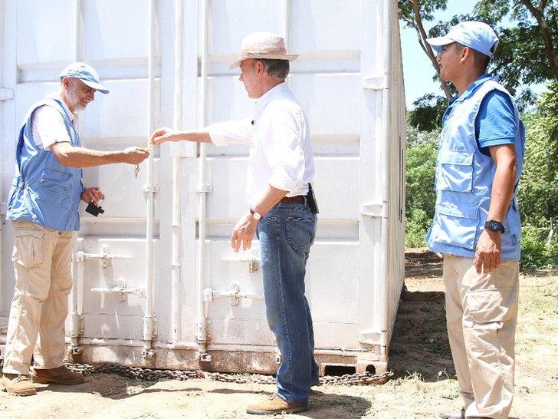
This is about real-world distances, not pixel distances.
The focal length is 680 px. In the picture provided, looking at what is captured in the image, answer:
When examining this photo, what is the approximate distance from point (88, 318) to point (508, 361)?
293 cm

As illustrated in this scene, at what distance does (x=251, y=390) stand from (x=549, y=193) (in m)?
25.5

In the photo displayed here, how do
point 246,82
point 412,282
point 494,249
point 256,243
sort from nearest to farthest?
point 494,249, point 246,82, point 256,243, point 412,282

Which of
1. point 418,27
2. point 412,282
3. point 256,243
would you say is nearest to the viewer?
point 256,243

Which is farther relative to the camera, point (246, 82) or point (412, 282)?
point (412, 282)

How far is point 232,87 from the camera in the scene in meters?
4.59

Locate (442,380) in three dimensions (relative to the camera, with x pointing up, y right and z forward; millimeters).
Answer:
(-1170, 1123, 4640)

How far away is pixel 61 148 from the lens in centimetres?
414

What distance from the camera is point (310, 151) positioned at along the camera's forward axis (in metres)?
3.75

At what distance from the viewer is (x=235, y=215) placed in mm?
4548

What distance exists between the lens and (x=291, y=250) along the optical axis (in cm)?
367

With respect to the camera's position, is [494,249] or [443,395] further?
[443,395]

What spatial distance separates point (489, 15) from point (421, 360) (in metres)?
14.7

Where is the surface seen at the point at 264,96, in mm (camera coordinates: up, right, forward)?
(621, -82, 3719)

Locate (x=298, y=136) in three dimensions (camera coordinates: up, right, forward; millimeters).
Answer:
(385, 103, 3558)

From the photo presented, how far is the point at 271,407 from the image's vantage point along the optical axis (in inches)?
148

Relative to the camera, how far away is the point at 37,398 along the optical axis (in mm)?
4180

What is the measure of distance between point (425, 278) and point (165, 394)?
10.2 meters

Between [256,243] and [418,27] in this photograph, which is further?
[418,27]

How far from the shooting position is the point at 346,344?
4.51 meters

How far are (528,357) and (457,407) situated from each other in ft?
6.39

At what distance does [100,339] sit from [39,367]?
463mm

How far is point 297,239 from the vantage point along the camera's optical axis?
3675mm
